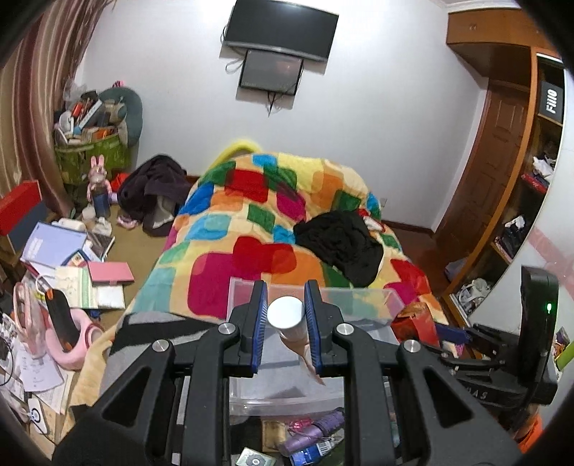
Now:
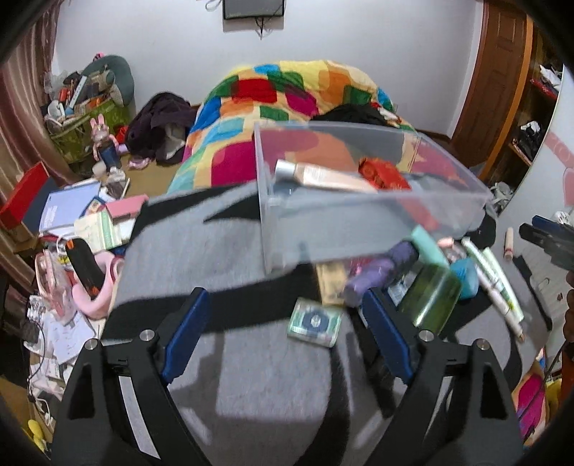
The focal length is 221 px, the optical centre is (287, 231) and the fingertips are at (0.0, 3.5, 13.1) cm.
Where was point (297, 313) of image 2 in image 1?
[243, 456]
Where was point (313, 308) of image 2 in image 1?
[255, 453]
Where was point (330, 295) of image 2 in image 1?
[269, 446]
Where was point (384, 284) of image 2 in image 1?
[312, 444]
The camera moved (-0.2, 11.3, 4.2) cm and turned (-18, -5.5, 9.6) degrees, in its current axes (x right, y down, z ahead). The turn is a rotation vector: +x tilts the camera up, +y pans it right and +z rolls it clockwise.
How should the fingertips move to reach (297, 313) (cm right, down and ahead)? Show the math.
Match in image 1: (243, 456)
Lens distortion: too large to triangulate
Depth ~ 14.5 cm
Right of the camera ~ 0.7 cm
Down from the camera ~ 5.7 cm
Offset = (right, down, depth) - fingertips = (0.7, 5.7, 14.5) - (0.0, 3.5, 13.1) = (0.7, 2.2, 1.4) cm
Between the fingers? no
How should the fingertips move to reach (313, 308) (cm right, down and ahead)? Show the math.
Match in image 1: (255, 453)
Lens distortion: too large to triangulate
Depth ~ 14.8 cm
Right of the camera ~ 1.8 cm
Down from the camera ~ 5.4 cm
Offset = (right, down, depth) - fingertips = (1.8, 5.4, 14.8) - (0.0, 3.5, 13.1) = (1.8, 1.9, 1.7) cm
Between the fingers? no
